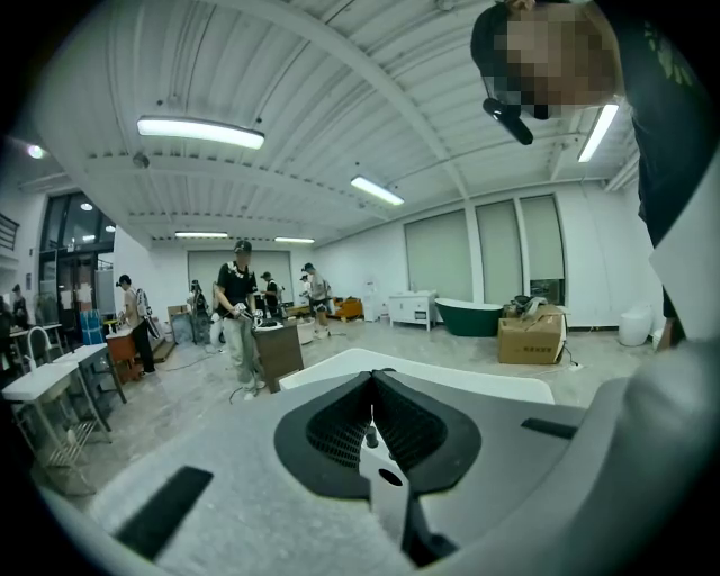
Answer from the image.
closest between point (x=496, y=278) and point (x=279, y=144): point (x=279, y=144)
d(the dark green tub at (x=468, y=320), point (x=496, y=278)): 3.9 feet
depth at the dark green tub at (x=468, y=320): 8.6 feet
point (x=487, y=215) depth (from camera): 9.4 feet
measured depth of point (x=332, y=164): 6.8 feet
